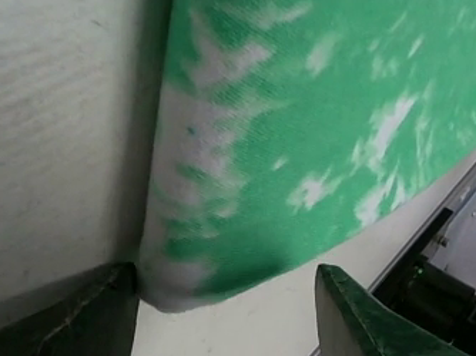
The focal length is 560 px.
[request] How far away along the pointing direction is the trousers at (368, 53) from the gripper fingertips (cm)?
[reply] 4.2 cm
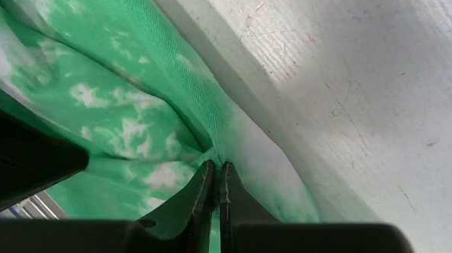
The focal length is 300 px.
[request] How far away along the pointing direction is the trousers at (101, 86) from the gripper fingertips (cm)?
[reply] 6.1 cm
